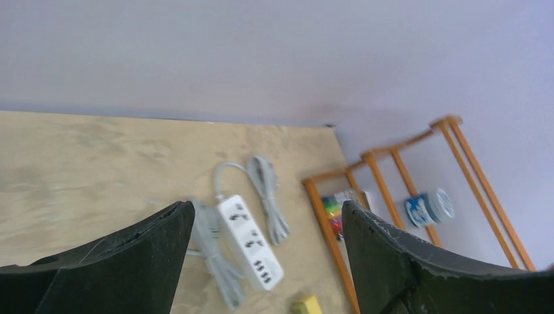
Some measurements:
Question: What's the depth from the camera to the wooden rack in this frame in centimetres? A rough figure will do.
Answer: Roughly 50 centimetres.

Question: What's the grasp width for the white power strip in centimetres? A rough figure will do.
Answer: That'd be about 5 centimetres.

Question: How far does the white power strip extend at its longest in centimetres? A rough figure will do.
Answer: Best guess, 16 centimetres.

